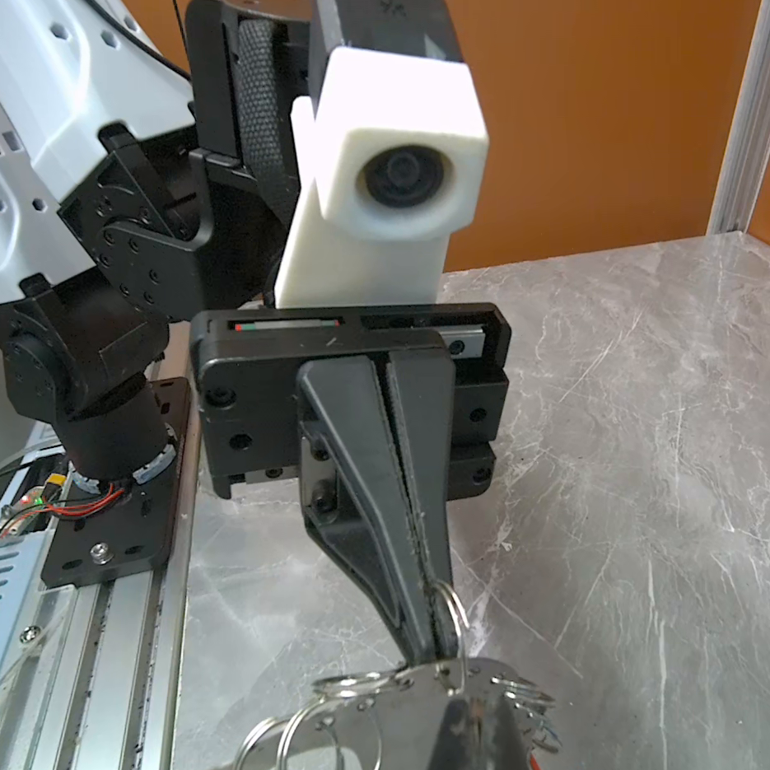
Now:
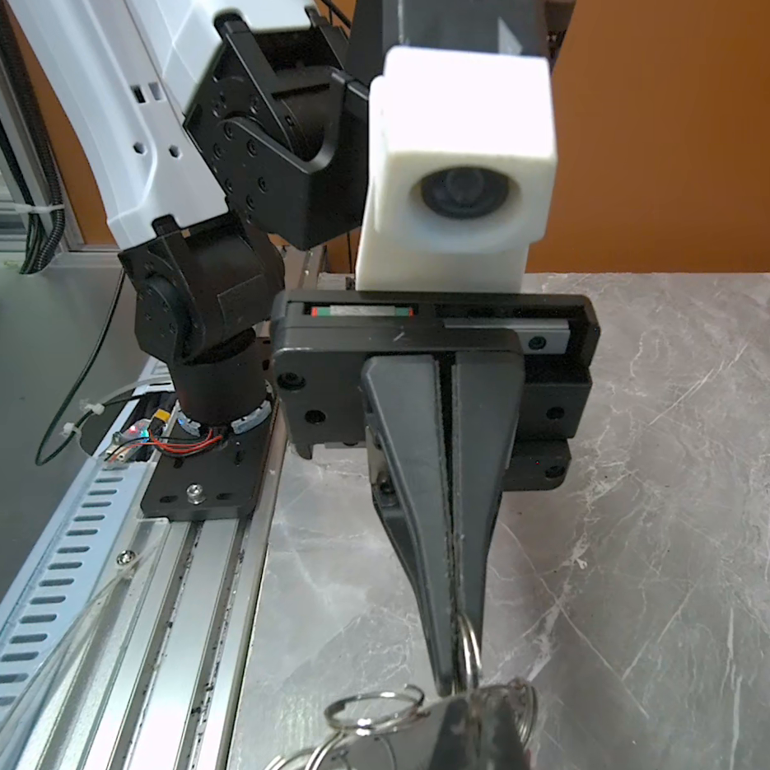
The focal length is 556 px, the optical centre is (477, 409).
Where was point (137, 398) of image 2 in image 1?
[26, 466]
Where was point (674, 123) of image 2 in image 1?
[546, 112]
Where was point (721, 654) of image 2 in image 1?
[644, 604]
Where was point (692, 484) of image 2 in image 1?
[603, 452]
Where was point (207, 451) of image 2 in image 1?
[110, 507]
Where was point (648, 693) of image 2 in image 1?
[580, 655]
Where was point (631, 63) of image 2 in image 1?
[496, 60]
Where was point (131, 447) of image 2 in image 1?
[24, 518]
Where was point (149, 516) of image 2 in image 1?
[52, 586]
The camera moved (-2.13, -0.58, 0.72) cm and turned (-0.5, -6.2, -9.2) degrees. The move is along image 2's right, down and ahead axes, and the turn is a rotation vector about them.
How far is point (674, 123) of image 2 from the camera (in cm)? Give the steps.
Same point in image 1: (546, 112)
Lens distortion: small, but non-square pixels can throw off triangulation
Depth ≈ 66.1 cm
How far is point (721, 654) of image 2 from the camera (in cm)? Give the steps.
Same point in image 1: (644, 604)
Lens distortion: small, but non-square pixels can throw off triangulation
Depth ≈ 31.2 cm
